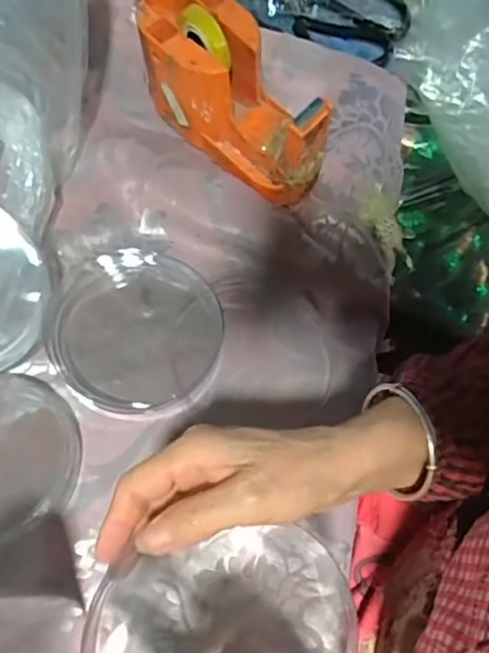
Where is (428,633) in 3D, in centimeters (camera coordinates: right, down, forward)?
(10.5, 17.6, 29.8)

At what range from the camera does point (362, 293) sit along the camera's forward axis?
46.2 cm

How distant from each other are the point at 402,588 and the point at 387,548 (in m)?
0.062

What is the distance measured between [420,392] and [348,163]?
254 mm

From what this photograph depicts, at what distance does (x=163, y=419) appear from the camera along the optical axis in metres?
0.433

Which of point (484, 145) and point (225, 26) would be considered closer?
point (225, 26)

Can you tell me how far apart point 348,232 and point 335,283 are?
0.129 feet

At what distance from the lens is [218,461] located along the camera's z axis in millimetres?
256

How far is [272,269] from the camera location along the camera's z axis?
47.2 centimetres

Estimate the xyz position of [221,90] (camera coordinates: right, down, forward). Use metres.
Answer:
(-0.014, -0.172, 0.474)

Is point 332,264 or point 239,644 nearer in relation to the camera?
point 239,644

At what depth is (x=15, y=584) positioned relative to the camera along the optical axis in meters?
0.391

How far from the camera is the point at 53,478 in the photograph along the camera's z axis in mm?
424

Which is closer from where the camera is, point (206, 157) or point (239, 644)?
point (239, 644)

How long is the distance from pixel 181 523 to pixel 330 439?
78 mm

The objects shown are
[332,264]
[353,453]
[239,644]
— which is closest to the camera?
[353,453]

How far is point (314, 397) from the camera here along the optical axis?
1.415ft

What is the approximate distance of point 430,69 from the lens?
552 mm

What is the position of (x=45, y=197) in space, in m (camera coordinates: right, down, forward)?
(-0.151, -0.093, 0.483)

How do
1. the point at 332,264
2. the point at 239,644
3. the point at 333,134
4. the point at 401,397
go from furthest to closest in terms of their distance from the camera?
1. the point at 333,134
2. the point at 332,264
3. the point at 239,644
4. the point at 401,397

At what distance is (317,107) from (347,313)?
0.151 meters

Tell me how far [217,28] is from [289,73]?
94 millimetres

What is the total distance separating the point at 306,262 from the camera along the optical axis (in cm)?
46.3
